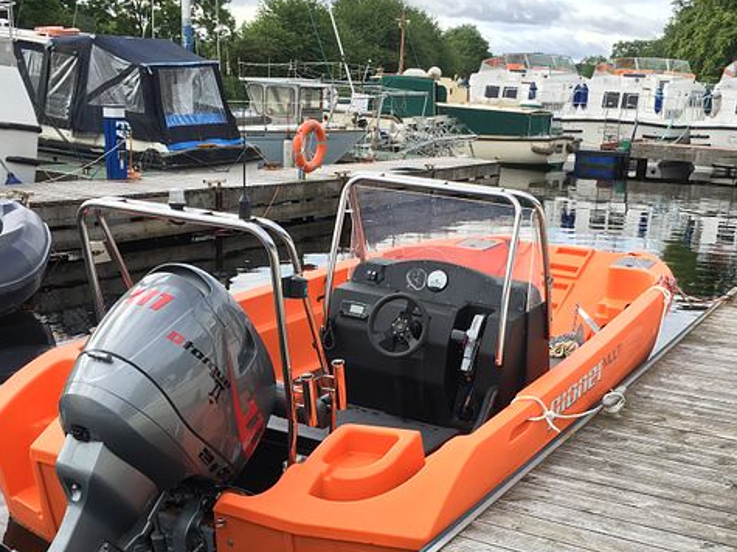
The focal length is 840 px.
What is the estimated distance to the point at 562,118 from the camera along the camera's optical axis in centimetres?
2849

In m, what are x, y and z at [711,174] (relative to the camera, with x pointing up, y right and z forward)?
(3.23, 10.91, 26.32)

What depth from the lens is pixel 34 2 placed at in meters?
36.2

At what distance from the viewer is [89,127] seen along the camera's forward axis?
587 inches

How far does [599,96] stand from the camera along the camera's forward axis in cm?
2841

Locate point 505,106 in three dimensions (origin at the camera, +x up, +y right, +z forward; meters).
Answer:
(5.82, 4.68, 28.74)

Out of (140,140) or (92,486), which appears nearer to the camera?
(92,486)

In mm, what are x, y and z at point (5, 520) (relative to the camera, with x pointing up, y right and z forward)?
(-1353, -2005, 4782)

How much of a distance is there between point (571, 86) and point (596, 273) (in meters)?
24.9

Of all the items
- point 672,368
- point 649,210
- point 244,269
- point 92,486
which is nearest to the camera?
point 92,486

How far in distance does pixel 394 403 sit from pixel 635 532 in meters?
1.38

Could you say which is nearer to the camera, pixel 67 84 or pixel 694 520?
pixel 694 520

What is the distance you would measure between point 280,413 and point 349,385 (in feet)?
2.33

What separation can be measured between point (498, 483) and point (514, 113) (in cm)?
2297

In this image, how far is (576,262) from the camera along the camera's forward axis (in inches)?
282

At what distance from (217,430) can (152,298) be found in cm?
55

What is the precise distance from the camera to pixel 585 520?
361 cm

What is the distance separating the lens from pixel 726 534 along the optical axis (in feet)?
11.5

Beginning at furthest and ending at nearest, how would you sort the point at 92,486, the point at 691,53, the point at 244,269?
1. the point at 691,53
2. the point at 244,269
3. the point at 92,486

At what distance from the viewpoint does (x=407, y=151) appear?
20462mm

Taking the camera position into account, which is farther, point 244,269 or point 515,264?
point 244,269

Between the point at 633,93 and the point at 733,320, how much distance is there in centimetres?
2269

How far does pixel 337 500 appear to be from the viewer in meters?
3.41
